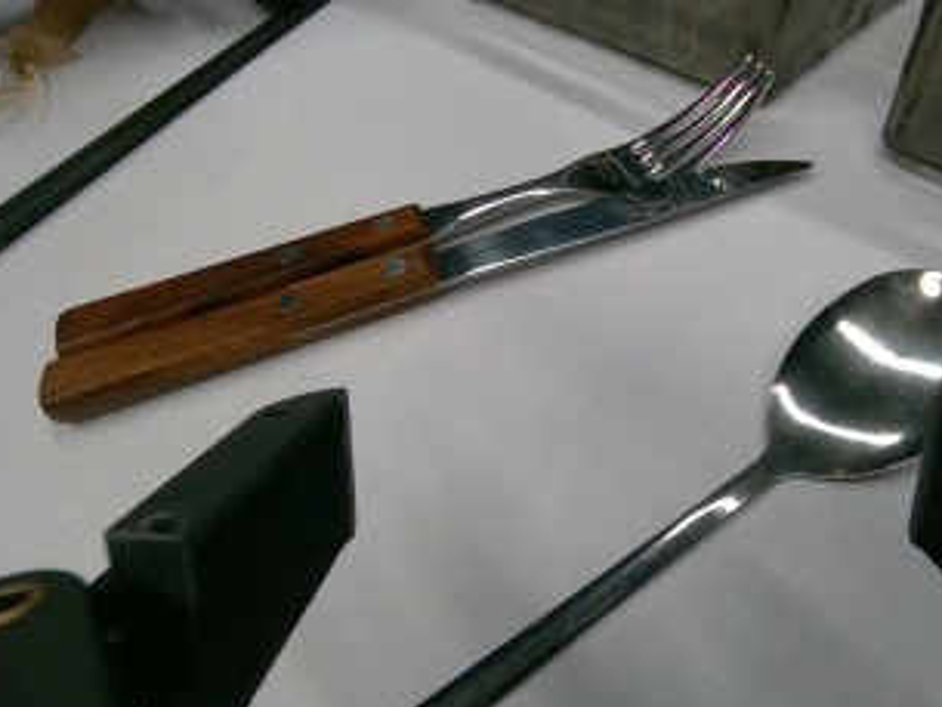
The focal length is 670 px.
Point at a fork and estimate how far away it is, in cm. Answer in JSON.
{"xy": [690, 137], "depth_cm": 19.3}
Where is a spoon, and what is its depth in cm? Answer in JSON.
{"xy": [900, 347], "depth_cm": 13.1}
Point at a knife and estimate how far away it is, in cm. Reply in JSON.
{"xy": [162, 356], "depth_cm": 15.9}
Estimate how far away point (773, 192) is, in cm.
18.4
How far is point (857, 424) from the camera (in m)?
0.13
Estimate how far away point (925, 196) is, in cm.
17.8
